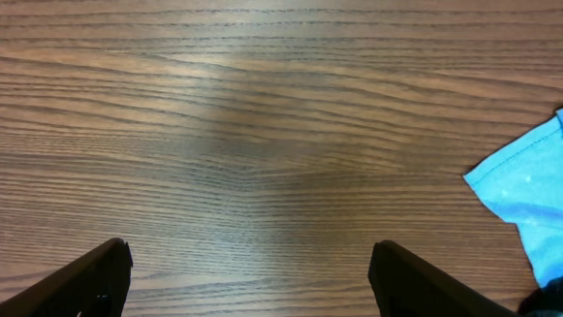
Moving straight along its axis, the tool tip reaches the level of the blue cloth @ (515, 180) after 12.0 centimeters.
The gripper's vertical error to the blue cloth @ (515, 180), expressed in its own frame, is 4.7 centimeters down.
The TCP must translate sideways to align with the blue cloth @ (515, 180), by 18.8 centimeters to the right.
